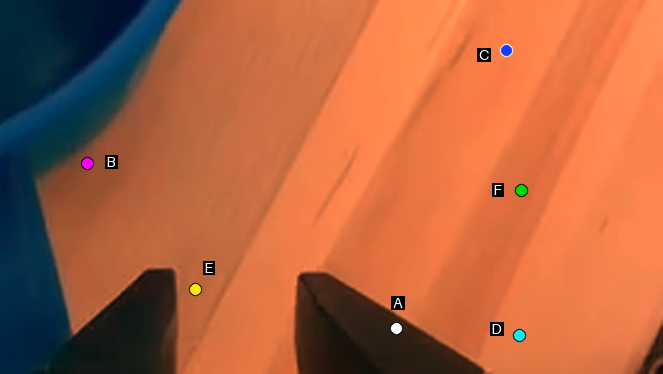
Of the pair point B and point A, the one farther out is point B.
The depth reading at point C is 37.3 cm.
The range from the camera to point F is 37.1 cm.
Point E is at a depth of 32.2 cm.
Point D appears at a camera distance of 36.6 cm.
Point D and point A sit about 29.1 cm from each other.
